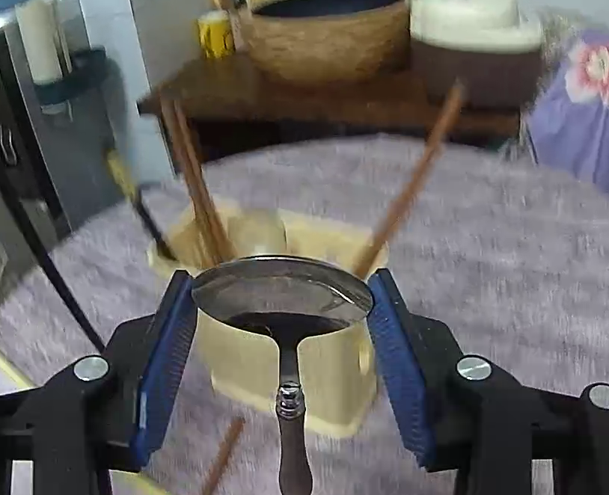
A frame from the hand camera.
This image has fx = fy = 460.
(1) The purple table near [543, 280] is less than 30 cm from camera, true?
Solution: No
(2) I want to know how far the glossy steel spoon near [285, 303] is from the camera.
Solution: 11.9 cm
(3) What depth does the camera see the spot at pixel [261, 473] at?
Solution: 32.3 cm
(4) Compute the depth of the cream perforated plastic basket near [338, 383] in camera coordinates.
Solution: 28.8 cm
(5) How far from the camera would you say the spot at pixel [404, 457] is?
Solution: 32.0 cm
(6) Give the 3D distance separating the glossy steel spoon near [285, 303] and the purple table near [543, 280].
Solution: 39.3 cm
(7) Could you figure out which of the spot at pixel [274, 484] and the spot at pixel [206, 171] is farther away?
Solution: The spot at pixel [206, 171]
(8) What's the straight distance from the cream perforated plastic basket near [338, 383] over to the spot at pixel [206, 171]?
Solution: 45.4 cm
